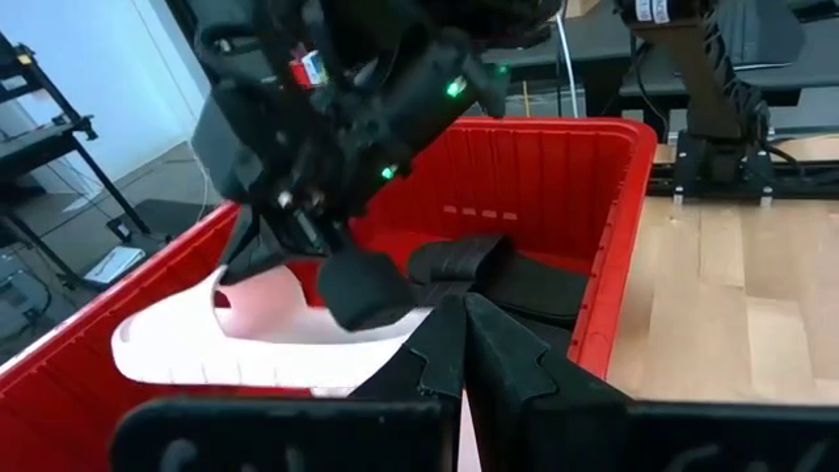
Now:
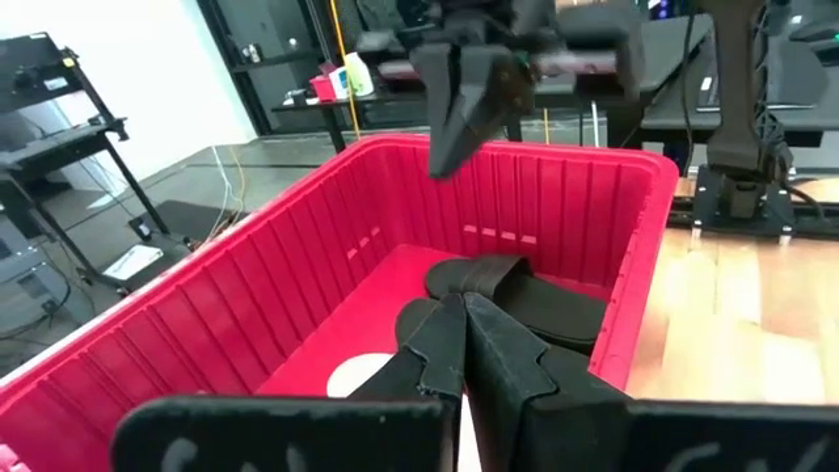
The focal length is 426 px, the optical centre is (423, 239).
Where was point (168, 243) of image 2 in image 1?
[149, 242]
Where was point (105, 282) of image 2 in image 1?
[87, 287]
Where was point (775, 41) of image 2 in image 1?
[750, 0]
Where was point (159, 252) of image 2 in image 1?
[140, 252]
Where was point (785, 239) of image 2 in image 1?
[767, 200]
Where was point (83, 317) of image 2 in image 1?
hidden
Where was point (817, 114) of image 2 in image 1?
[794, 72]
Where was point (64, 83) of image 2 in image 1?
[23, 82]
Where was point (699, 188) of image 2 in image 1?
[679, 153]
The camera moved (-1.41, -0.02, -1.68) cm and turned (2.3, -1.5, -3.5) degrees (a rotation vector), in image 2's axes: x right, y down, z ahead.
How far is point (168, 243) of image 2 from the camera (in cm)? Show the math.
Match in image 1: (149, 242)
Lens distortion: small
Corrected for the turn = (149, 242) rotated by (-2.3, 1.5, 3.5) degrees = (164, 243)
Parallax in x = 164 − 168 = -4 px, too small to triangulate
Estimated depth ≈ 296.7 cm
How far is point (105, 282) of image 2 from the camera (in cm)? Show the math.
Match in image 1: (87, 287)
Lens distortion: small
Corrected for the turn = (87, 287) rotated by (-2.3, 1.5, 3.5) degrees = (101, 283)
Parallax in x = 101 − 105 = -4 px, too small to triangulate
Estimated depth ≈ 273.0 cm
